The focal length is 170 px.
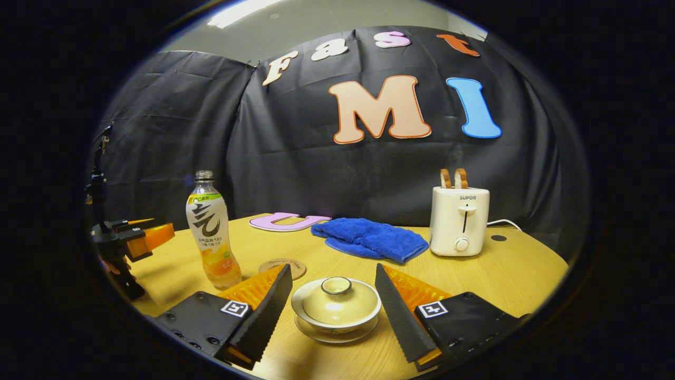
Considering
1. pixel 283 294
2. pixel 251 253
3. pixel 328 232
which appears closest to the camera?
pixel 283 294

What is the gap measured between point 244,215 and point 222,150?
1.700ft

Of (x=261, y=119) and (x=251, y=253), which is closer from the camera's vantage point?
(x=251, y=253)

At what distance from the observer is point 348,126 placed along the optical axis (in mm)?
647

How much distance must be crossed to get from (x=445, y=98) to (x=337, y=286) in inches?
28.69

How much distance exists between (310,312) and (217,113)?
4.199ft

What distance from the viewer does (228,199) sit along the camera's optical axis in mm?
967

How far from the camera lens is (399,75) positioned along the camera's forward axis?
0.51 metres

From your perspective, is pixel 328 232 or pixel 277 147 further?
pixel 277 147

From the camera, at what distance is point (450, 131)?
0.48m

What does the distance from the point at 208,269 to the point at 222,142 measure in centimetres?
104.6

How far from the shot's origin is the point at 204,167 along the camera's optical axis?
79.6 centimetres

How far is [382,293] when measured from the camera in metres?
0.12

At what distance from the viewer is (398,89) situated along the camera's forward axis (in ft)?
1.73

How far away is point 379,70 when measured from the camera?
1.783 feet

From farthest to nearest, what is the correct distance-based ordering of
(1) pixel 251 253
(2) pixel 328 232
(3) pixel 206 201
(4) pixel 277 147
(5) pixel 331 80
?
(4) pixel 277 147 > (5) pixel 331 80 > (2) pixel 328 232 > (1) pixel 251 253 > (3) pixel 206 201

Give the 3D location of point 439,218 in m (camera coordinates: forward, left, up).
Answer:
(0.333, -0.230, -0.063)

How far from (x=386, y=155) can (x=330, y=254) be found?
447mm

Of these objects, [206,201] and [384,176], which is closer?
[206,201]

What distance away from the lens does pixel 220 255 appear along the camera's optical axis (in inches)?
7.51

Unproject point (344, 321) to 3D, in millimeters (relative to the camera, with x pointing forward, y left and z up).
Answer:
(108, -5, -126)

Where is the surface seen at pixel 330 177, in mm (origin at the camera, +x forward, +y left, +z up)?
(723, 33, 82)

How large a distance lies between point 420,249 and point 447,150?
407 millimetres
